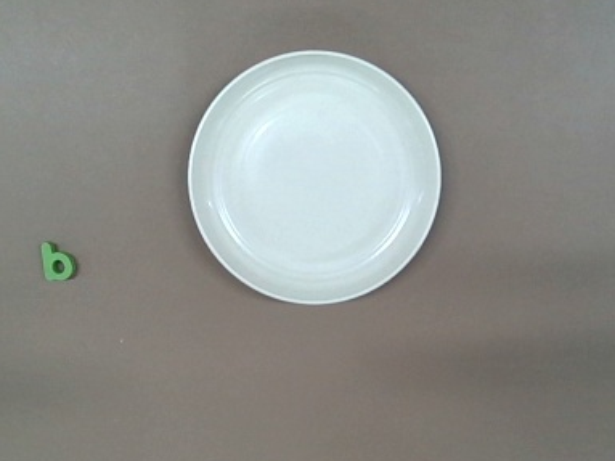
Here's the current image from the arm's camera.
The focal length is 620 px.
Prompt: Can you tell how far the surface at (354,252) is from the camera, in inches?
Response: 20.3 inches.

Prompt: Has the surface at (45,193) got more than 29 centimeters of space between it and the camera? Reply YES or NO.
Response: YES

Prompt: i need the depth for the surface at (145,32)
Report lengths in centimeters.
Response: Estimated at 49.7 centimeters.

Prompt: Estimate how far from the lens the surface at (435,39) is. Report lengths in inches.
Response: The surface at (435,39) sits about 19.6 inches away.

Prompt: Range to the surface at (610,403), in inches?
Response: 21.2 inches from the camera.

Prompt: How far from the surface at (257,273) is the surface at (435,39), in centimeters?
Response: Roughly 23.5 centimeters.

